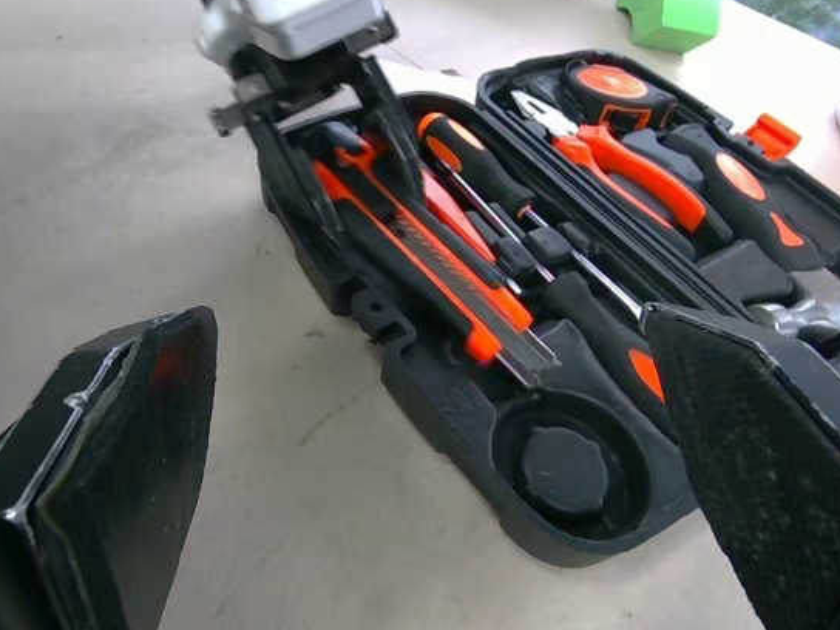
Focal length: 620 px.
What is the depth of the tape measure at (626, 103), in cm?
36.2
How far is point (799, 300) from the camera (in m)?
0.27
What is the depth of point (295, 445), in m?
0.22
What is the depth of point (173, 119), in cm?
32.7
